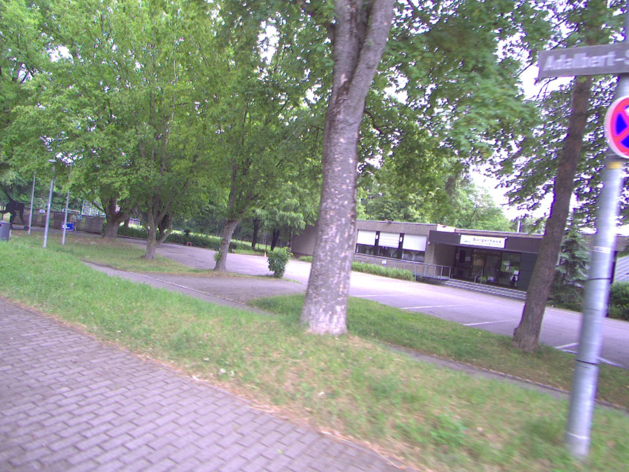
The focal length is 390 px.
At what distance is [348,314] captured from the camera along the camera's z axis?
5689mm

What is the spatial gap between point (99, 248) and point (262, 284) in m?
11.5

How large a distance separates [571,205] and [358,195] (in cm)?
731

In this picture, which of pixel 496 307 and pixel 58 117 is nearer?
pixel 58 117

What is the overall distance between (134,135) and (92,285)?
36.2 ft

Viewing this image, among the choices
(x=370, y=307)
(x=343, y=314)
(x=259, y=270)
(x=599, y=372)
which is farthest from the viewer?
(x=259, y=270)

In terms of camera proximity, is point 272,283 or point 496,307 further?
point 496,307

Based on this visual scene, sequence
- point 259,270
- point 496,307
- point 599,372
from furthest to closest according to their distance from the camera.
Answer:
point 259,270
point 496,307
point 599,372

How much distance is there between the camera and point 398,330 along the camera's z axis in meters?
10.6

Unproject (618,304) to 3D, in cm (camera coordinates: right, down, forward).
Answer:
(1545, 338, 2039)

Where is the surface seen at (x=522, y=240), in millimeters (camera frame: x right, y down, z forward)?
(12953, 317, 24891)

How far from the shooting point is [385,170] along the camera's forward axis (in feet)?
38.8

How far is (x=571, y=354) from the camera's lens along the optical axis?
10.3 m

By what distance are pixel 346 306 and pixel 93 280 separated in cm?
468

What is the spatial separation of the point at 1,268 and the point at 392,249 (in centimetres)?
2968

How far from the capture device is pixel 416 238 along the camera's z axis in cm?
3157

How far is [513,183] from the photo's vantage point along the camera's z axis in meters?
14.7

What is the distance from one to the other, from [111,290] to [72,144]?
36.0 ft

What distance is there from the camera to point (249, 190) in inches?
604

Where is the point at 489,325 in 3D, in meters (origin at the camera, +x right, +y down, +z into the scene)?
(6.08, 3.01, 13.76)

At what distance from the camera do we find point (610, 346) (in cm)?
1272

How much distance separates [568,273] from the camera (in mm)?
22071

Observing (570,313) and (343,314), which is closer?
(343,314)
